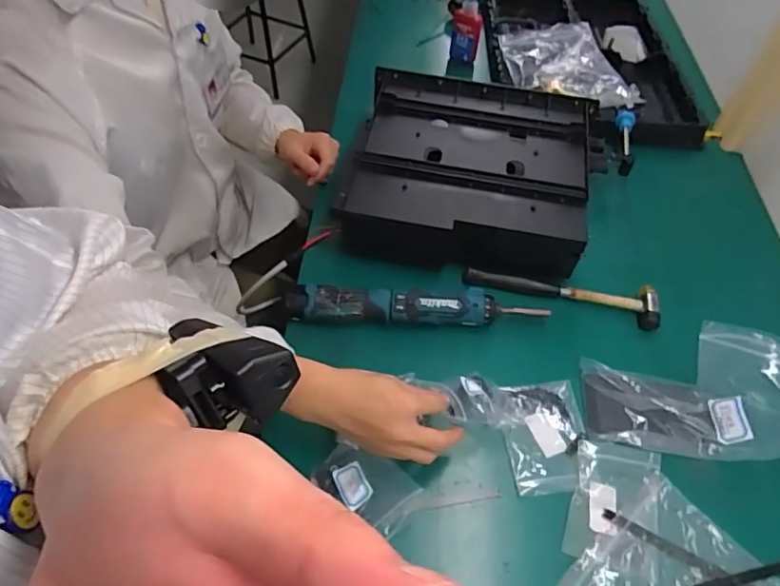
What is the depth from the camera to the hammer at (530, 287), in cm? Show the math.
Edges: (463, 282), (659, 302)
Physical size across the line of sight ≈ 26.3 cm
Apparent size = √((659 - 463)² + (302 - 282)²) = 197 px
Focal length ≈ 540 px
Distance from the camera = focal length × physical size / apparent size = 540 × 26.3 / 197 = 72.1 cm
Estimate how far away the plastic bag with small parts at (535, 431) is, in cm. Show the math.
Edges: (542, 383), (542, 495)
Physical size across the line of sight ≈ 12.5 cm
Apparent size = 495 - 383 = 112 px
Distance from the camera = focal length × physical size / apparent size = 540 × 12.5 / 112 = 60.3 cm
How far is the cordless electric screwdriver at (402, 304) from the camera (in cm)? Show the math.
Edges: (285, 305), (550, 311)
Physical size across the line of sight ≈ 33.3 cm
Apparent size = √((550 - 285)² + (311 - 305)²) = 265 px
Distance from the camera = focal length × physical size / apparent size = 540 × 33.3 / 265 = 67.9 cm
